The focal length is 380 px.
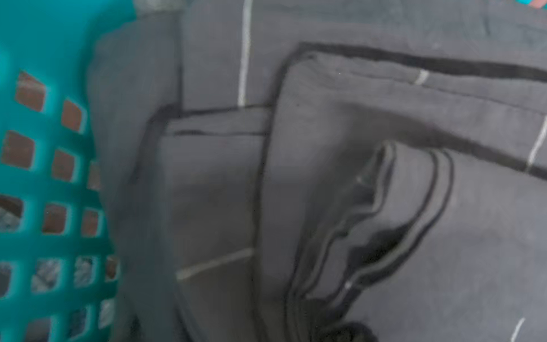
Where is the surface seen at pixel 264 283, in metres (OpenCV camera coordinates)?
(-0.001, 0.023, 0.088)

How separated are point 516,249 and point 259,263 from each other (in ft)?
0.212

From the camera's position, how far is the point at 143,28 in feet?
0.294

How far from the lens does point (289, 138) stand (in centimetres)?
8.8

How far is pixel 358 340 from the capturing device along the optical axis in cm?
9.0

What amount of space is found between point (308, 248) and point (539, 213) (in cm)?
6.0

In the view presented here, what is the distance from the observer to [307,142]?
88mm

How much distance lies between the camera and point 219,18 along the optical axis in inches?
3.36

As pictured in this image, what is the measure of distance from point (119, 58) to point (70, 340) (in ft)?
0.200

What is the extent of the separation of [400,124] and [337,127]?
1.6 centimetres

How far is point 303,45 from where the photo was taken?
0.089m

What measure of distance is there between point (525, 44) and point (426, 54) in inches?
1.29

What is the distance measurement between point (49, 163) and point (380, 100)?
73 millimetres

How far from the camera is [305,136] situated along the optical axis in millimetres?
88

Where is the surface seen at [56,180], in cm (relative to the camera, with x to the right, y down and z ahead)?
(-4.5, 0.1, 9.3)

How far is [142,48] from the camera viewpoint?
0.089 meters

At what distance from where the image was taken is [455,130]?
0.090m

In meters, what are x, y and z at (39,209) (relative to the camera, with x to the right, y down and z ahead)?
(-0.046, 0.007, 0.090)
